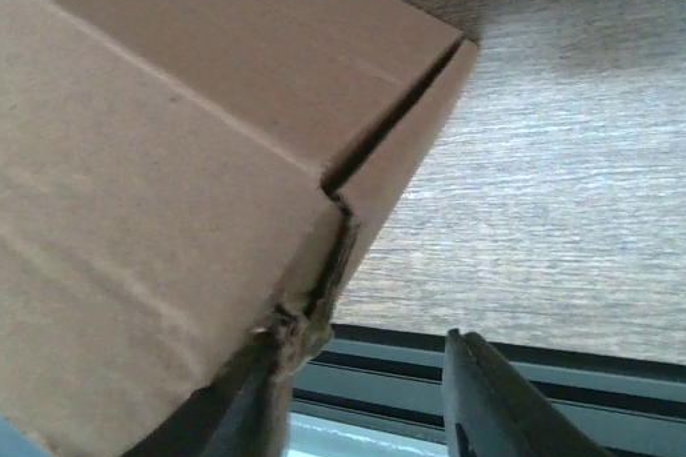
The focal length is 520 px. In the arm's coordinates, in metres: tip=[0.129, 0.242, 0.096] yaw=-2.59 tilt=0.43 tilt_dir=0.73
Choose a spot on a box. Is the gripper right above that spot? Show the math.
Box: at (187, 115)
Spot straight below the gripper: (479, 162)
Error right in the picture ≈ -0.036 m
Error up in the picture ≈ 0.041 m
Picture right, in the arm's axes = (cos(yaw), sin(yaw)) = (cos(-2.59), sin(-2.59)) = (-0.852, -0.524)
Picture up, in the arm's axes = (-sin(yaw), cos(yaw)) = (0.524, -0.852)
Move = error right * picture right + error up * picture up = -0.036 * (-0.852, -0.524) + 0.041 * (0.524, -0.852) = (0.052, -0.016) m
New position = tip + move = (0.129, 0.242) + (0.052, -0.016) = (0.181, 0.226) m
Length of the move = sqrt(0.052^2 + (-0.016)^2) = 0.054 m
Lined up (within 0.02 m)? 0.054 >= 0.02, so no
